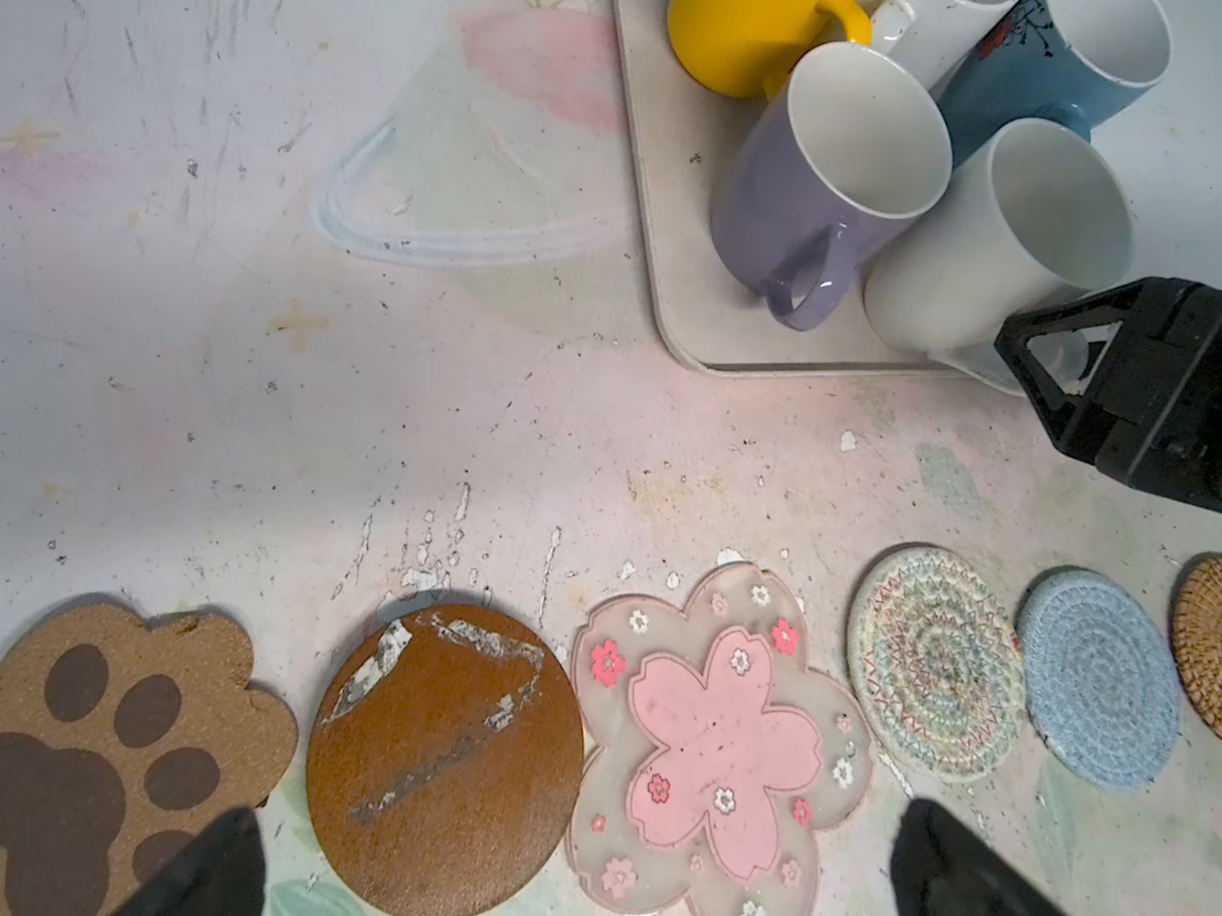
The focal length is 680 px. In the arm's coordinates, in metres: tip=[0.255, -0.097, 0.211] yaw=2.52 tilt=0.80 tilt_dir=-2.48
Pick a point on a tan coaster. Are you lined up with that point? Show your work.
Tan coaster: pixel (443, 756)
Where the gripper would land if lowered straight down: (430, 720)
Offset right in the image: about 0.006 m
Offset up in the image: about -0.012 m
Image right, in the arm's axes = (cos(yaw), sin(yaw)) = (cos(2.52), sin(2.52)) = (-0.813, 0.582)
Image up, in the arm's axes = (-sin(yaw), cos(yaw)) = (-0.582, -0.813)
Move = offset right * image right + offset up * image up = 0.006 * (-0.813, 0.582) + (-0.012) * (-0.582, -0.813) = (0.002, 0.013) m
Target = tip + move = (0.255, -0.097) + (0.002, 0.013) = (0.257, -0.084) m
Length of the move = sqrt(0.002^2 + 0.013^2) = 0.013 m
Lined up (within 0.02 m)? 0.013 < 0.02, so yes
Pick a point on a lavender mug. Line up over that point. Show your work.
Lavender mug: pixel (878, 124)
Where the gripper would land if lowered straight down: (430, 720)
Offset right in the image: about 0.197 m
Offset up in the image: about 0.258 m
Image right, in the arm's axes = (cos(yaw), sin(yaw)) = (cos(2.52), sin(2.52)) = (-0.813, 0.582)
Image up, in the arm's axes = (-sin(yaw), cos(yaw)) = (-0.582, -0.813)
Move = offset right * image right + offset up * image up = 0.197 * (-0.813, 0.582) + 0.258 * (-0.582, -0.813) = (-0.310, -0.095) m
Target = tip + move = (0.255, -0.097) + (-0.310, -0.095) = (-0.055, -0.192) m
Length of the move = sqrt((-0.310)^2 + (-0.095)^2) = 0.324 m
Lined up before moving (within 0.02 m)? 0.324 >= 0.02, so no
